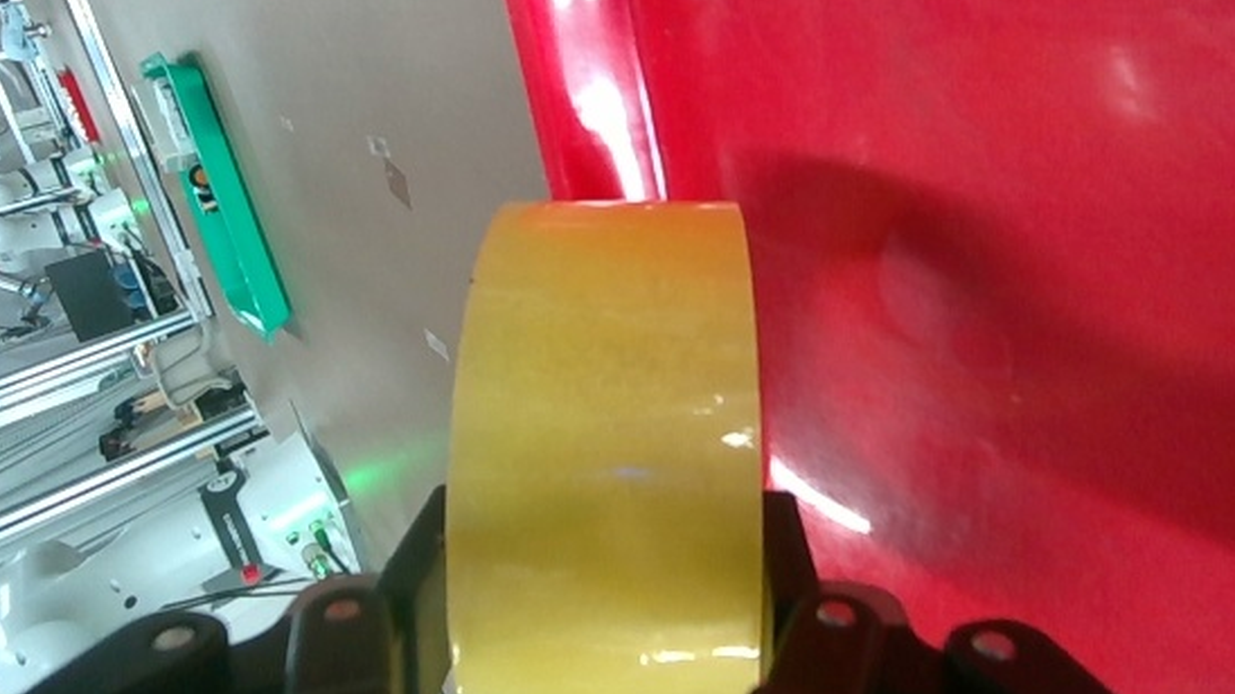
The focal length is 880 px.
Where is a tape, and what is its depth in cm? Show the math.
Pixel: (602, 465)
Edge pixels: (447, 479), (760, 479)
Apparent size = 760 - 447 = 313 px
Actual size ~ 4.8 cm
Distance = focal length * actual size / apparent size = 880 * 4.8 / 313 = 13.5 cm
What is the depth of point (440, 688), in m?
0.135
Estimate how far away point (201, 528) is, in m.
1.189
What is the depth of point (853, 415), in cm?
24.0
